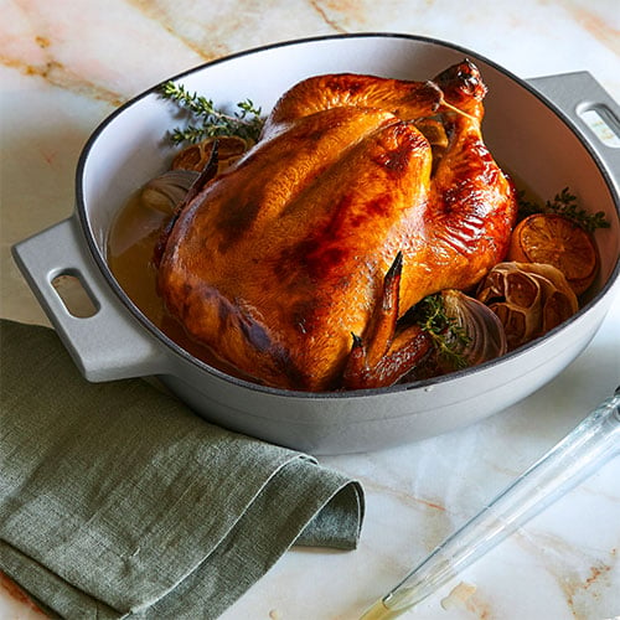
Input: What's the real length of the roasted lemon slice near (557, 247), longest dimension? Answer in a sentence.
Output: The overall length of the roasted lemon slice near (557, 247) works out to 5.8 centimeters.
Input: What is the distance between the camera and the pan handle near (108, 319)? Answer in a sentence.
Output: The pan handle near (108, 319) appears at a camera distance of 99.3 centimeters.
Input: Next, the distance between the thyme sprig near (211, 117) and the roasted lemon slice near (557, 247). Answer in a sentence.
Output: From the thyme sprig near (211, 117) to the roasted lemon slice near (557, 247) it is 25.8 centimeters.
